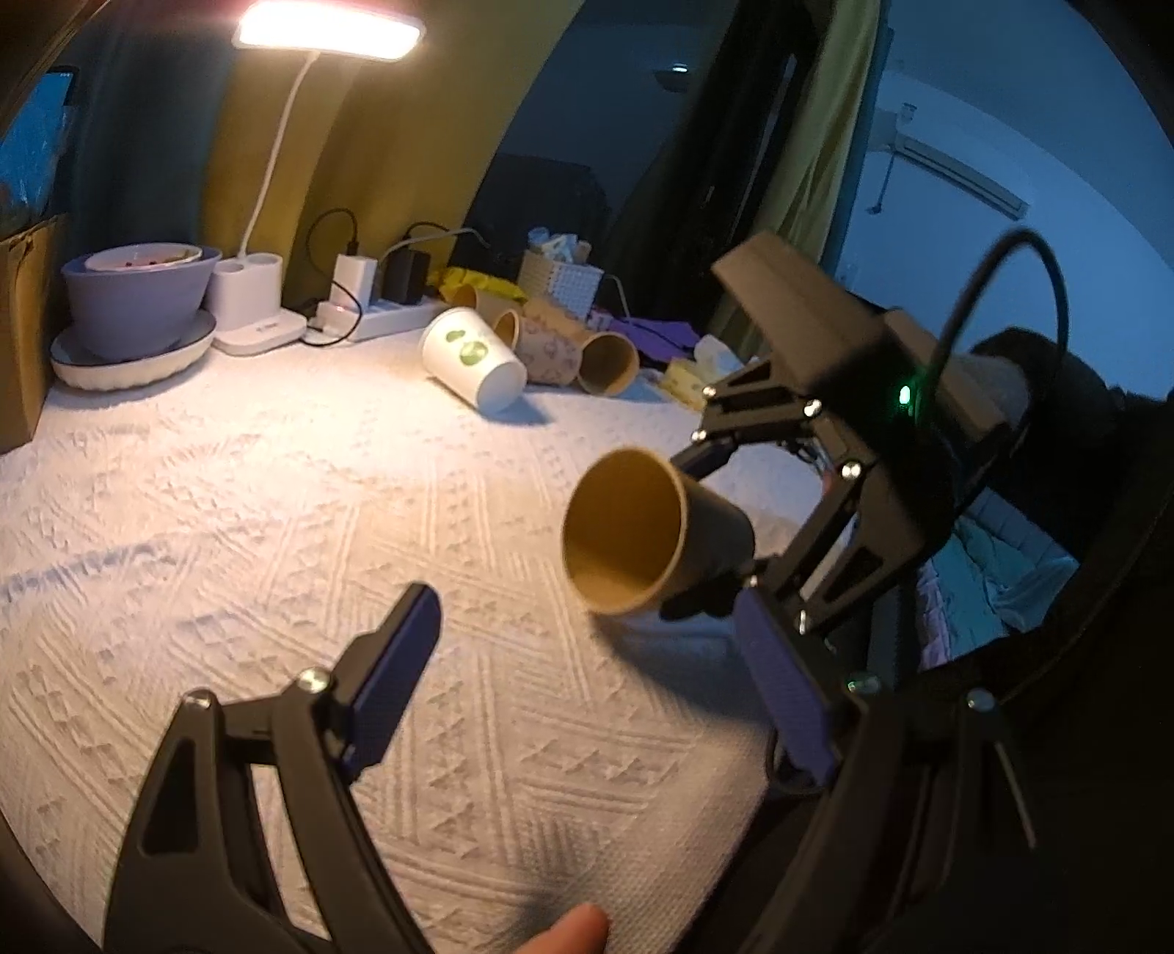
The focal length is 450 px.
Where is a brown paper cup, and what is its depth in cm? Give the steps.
Pixel: (646, 534)
Endpoints: (564, 564), (711, 491)
Size in pixels = √((711 − 564)² + (564 − 491)²) = 164 px
True size ≈ 7.7 cm
Depth = focal length × true size ÷ size in pixels = 450 × 7.7 ÷ 164 = 21.1 cm
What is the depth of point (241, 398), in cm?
25.3
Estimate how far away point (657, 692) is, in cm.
18.6
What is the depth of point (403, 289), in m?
0.47
